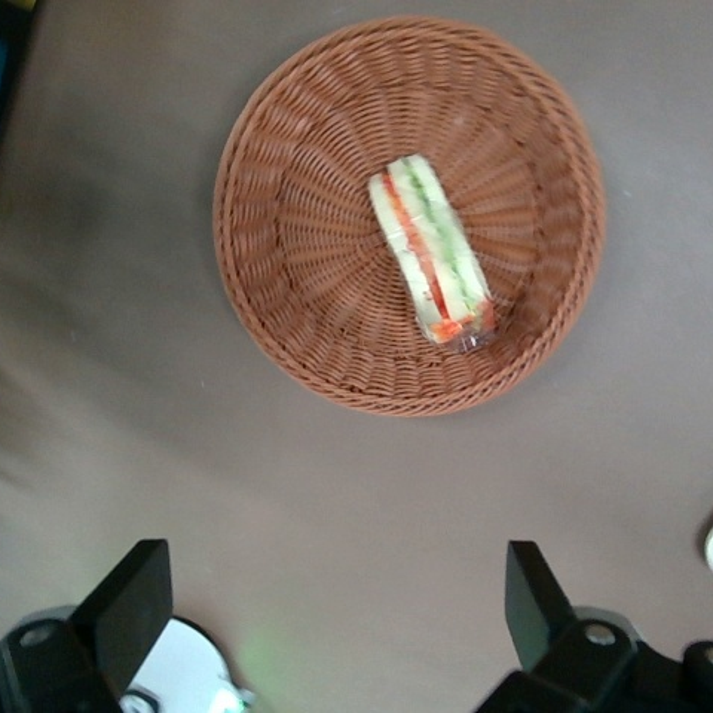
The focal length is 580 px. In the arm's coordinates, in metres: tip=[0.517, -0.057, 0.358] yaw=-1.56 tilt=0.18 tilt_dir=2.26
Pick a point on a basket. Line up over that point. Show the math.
Basket: at (293, 297)
Where the gripper would land: (425, 313)
Error right in the image ≈ -0.113 m
Error up in the image ≈ 0.014 m
Image right, in the arm's axes = (cos(yaw), sin(yaw)) = (cos(-1.56), sin(-1.56)) = (0.011, -1.000)
Image up, in the arm's axes = (-sin(yaw), cos(yaw)) = (1.000, 0.011)
Move = error right · image right + error up · image up = -0.113 · (0.011, -1.000) + 0.014 · (1.000, 0.011) = (0.013, 0.113) m
Target = tip + move = (0.517, -0.057) + (0.013, 0.113) = (0.530, 0.056) m
Distance to move = √(0.013² + 0.113²) = 0.114 m
Lined up already (within 0.02 m)? 0.114 ≥ 0.02, so no
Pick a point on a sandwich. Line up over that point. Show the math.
Sandwich: at (430, 250)
Where the gripper would land: (425, 313)
Error right in the image ≈ 0.009 m
Error up in the image ≈ 0.061 m
Image right, in the arm's axes = (cos(yaw), sin(yaw)) = (cos(-1.56), sin(-1.56)) = (0.011, -1.000)
Image up, in the arm's axes = (-sin(yaw), cos(yaw)) = (1.000, 0.011)
Move = error right · image right + error up · image up = 0.009 · (0.011, -1.000) + 0.061 · (1.000, 0.011) = (0.061, -0.008) m
Target = tip + move = (0.517, -0.057) + (0.061, -0.008) = (0.578, -0.065) m
Distance to move = √(0.061² + (-0.008)²) = 0.062 m
Lined up already (within 0.02 m)? 0.062 ≥ 0.02, so no
